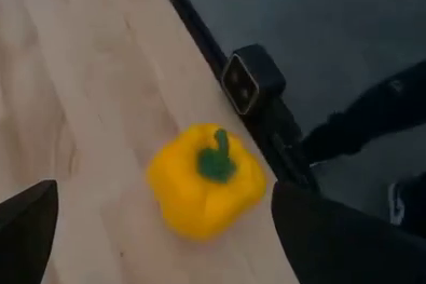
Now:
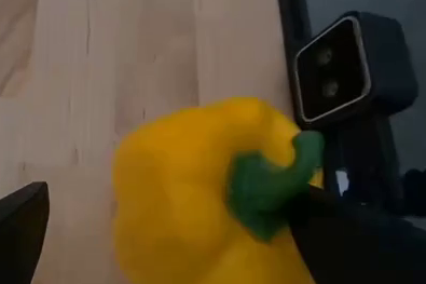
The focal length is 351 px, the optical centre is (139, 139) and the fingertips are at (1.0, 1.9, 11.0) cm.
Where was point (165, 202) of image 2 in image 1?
[176, 188]
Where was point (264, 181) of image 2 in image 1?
[214, 158]
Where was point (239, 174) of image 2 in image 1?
[203, 160]
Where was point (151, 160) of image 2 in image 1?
[164, 173]
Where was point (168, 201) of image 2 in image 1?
[177, 187]
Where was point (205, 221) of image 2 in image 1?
[195, 189]
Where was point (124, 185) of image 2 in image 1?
[157, 187]
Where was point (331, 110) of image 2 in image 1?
[249, 104]
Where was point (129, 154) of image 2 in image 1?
[153, 172]
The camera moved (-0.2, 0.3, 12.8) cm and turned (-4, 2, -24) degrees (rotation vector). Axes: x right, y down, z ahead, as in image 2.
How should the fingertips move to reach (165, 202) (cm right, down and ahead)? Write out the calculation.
In image 1: (176, 188)
Lens distortion: small
With the camera's turn undone = (176, 188) rotated by (4, -2, 24) degrees = (146, 172)
Disparity in y = 172 - 202 = -30 px
Pixels from centre = 172 - 139 = 33 px
Depth = (focal length · move down - pixels from centre · move ahead) / disparity = (351 · 0.3 - 33 · 12.8) / (-30) = (105.3 - 422.4) / (-30) = -317.1 / (-30) = 10.6 cm
Right of the camera = (x - centre x) · depth / focal length = (165 - 139) · 10.6 / 351 = 0.8 cm
Down from the camera = (y - centre y) · depth / focal length = (202 - 139) · 10.6 / 351 = 1.9 cm
Offset = (right, down, depth) - fingertips = (0.8, 1.9, 10.6) - (1.0, 1.9, 11.0) = (-0.2, 0.0, -0.4) cm
Would closing now pinch that exact spot? yes
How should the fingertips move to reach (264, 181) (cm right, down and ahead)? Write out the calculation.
In image 1: (214, 158)
Lens distortion: small
With the camera's turn undone = (214, 158) rotated by (4, -2, 24) degrees = (192, 160)
Disparity in x = 192 - 264 = -72 px
Pixels from centre = 192 - 139 = 53 px
Depth = (focal length · move right - pixels from centre · move ahead) / disparity = (351 · (-0.2) - 53 · 12.8) / (-72) = (-70.2 - 678.4) / (-72) = -748.6 / (-72) = 10.4 cm
Right of the camera = (x - centre x) · depth / focal length = (264 - 139) · 10.4 / 351 = 3.7 cm
Down from the camera = (y - centre y) · depth / focal length = (181 - 139) · 10.4 / 351 = 1.2 cm
Offset = (right, down, depth) - fingertips = (3.7, 1.2, 10.4) - (1.0, 1.9, 11.0) = (2.7, -0.7, -0.6) cm
Would closing now pinch that exact spot? maybe
